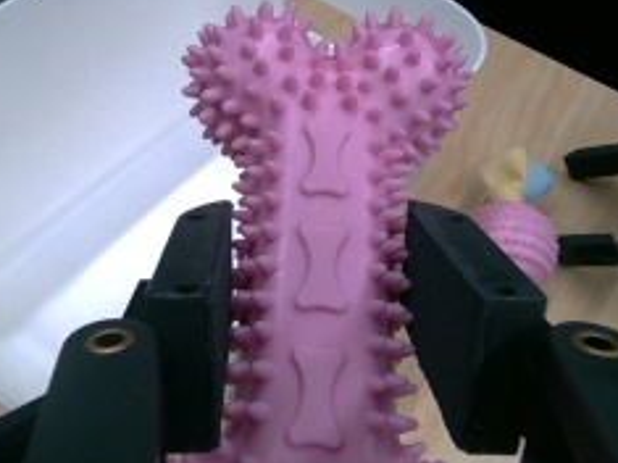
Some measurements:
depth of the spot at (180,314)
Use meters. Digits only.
0.071
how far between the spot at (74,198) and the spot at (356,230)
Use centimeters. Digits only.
29.8
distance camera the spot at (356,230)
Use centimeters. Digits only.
9.0
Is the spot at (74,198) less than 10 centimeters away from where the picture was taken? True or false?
false
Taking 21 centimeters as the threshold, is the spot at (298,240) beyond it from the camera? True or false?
false
